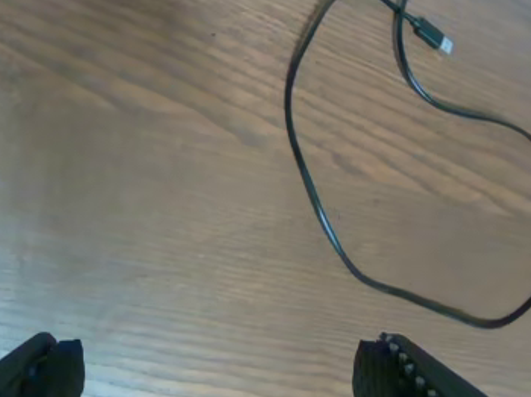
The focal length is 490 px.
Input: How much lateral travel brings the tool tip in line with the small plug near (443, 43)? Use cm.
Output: 19.6 right
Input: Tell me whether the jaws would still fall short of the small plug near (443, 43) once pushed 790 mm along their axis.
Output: no
